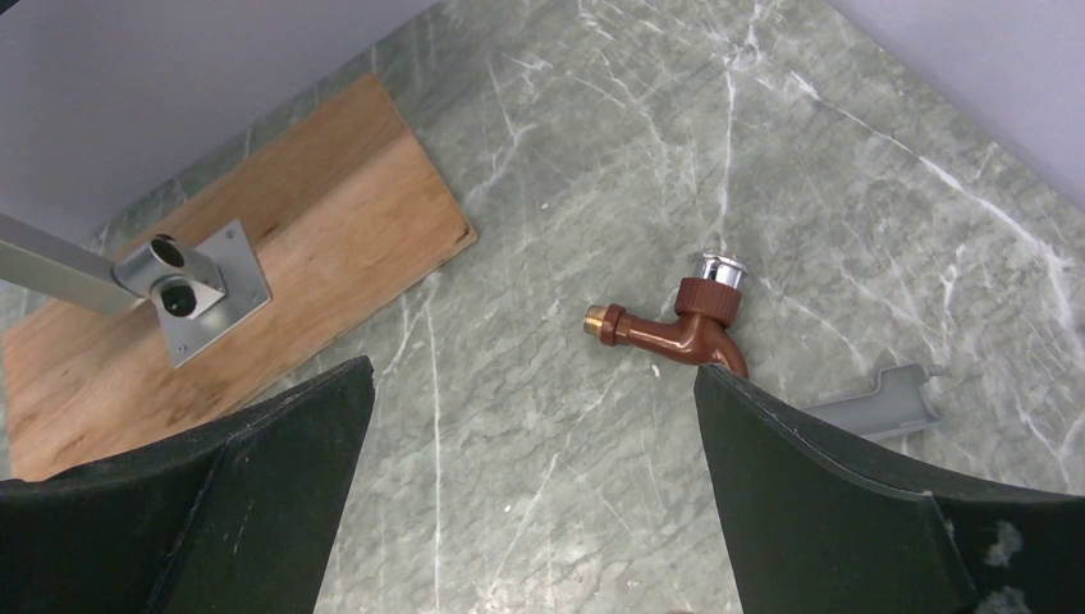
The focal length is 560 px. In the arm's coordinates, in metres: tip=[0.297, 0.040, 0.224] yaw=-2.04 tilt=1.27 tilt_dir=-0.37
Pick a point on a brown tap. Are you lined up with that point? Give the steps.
Brown tap: pixel (691, 339)
Where the gripper would land if lowered straight down: (651, 461)
Error right in the image ≈ 0.032 m
Error up in the image ≈ 0.068 m
Image right, in the arm's axes = (cos(yaw), sin(yaw)) = (cos(-2.04), sin(-2.04)) = (-0.452, -0.892)
Image up, in the arm's axes = (-sin(yaw), cos(yaw)) = (0.892, -0.452)
Move = error right × image right + error up × image up = 0.032 × (-0.452, -0.892) + 0.068 × (0.892, -0.452) = (0.046, -0.059) m
Goal = tip + move = (0.297, 0.040) + (0.046, -0.059) = (0.343, -0.019) m
Distance to move = √(0.046² + (-0.059)²) = 0.075 m
Lined up (within 0.02 m)? 0.075 ≥ 0.02, so no
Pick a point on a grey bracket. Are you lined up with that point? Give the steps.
Grey bracket: pixel (883, 415)
Where the gripper would land if lowered straight down: (651, 461)
Error right in the image ≈ 0.132 m
Error up in the image ≈ 0.021 m
Image right, in the arm's axes = (cos(yaw), sin(yaw)) = (cos(-2.04), sin(-2.04)) = (-0.452, -0.892)
Image up, in the arm's axes = (-sin(yaw), cos(yaw)) = (0.892, -0.452)
Move = error right × image right + error up × image up = 0.132 × (-0.452, -0.892) + 0.021 × (0.892, -0.452) = (-0.041, -0.127) m
Goal = tip + move = (0.297, 0.040) + (-0.041, -0.127) = (0.256, -0.087) m
Distance to move = √((-0.041)² + (-0.127)²) = 0.133 m
Lined up (within 0.02 m)? 0.133 ≥ 0.02, so no
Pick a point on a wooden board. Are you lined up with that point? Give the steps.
Wooden board: pixel (340, 201)
Where the gripper would land if lowered straight down: (651, 461)
Error right in the image ≈ -0.244 m
Error up in the image ≈ 0.217 m
Image right, in the arm's axes = (cos(yaw), sin(yaw)) = (cos(-2.04), sin(-2.04)) = (-0.452, -0.892)
Image up, in the arm's axes = (-sin(yaw), cos(yaw)) = (0.892, -0.452)
Move = error right × image right + error up × image up = -0.244 × (-0.452, -0.892) + 0.217 × (0.892, -0.452) = (0.304, 0.120) m
Goal = tip + move = (0.297, 0.040) + (0.304, 0.120) = (0.601, 0.160) m
Distance to move = √(0.304² + 0.120²) = 0.327 m
Lined up (within 0.02 m)? 0.327 ≥ 0.02, so no
